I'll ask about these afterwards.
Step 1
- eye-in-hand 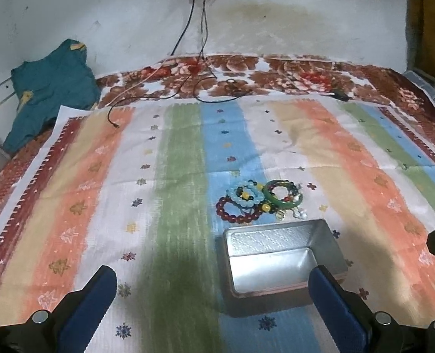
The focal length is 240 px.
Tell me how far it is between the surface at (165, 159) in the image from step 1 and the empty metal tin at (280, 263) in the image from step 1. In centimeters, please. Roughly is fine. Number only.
33

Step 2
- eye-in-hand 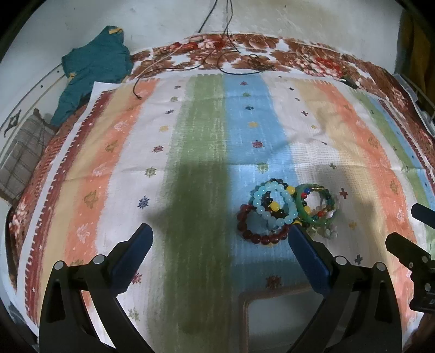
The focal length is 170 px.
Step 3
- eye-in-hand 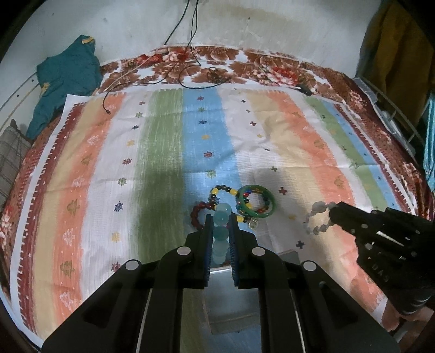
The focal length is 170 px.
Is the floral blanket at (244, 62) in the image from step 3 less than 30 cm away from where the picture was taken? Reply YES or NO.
NO

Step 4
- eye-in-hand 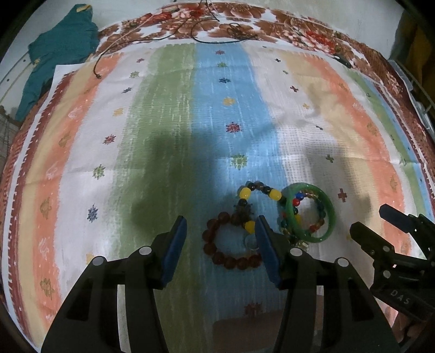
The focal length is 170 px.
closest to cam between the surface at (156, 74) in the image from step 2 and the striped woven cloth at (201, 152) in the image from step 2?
striped woven cloth at (201, 152) in the image from step 2

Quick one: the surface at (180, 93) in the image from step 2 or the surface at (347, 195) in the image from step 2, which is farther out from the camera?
surface at (180, 93) in the image from step 2

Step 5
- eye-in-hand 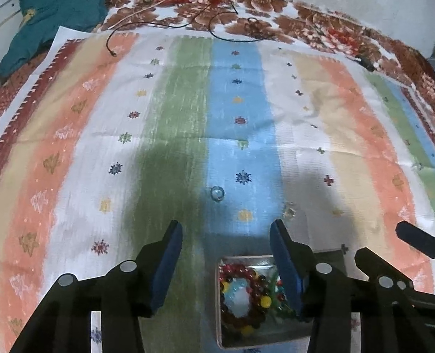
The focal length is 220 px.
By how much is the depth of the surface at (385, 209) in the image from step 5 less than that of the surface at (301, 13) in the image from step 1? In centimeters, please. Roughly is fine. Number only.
56

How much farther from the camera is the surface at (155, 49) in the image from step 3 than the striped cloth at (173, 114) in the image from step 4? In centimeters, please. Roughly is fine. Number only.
39

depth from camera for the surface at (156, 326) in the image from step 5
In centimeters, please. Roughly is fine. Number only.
20

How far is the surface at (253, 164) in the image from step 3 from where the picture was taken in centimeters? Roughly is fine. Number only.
36

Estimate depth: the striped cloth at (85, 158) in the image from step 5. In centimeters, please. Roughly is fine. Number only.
30

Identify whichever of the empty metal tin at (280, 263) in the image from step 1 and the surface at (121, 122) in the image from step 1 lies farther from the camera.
surface at (121, 122) in the image from step 1

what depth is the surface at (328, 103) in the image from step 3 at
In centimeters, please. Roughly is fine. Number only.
63

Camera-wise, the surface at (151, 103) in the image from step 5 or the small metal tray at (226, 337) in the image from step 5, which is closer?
small metal tray at (226, 337) in the image from step 5

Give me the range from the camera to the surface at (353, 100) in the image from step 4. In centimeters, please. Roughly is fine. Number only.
29

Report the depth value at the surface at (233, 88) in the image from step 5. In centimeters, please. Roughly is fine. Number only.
41

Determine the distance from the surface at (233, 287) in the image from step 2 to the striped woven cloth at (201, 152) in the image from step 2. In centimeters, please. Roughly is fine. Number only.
22

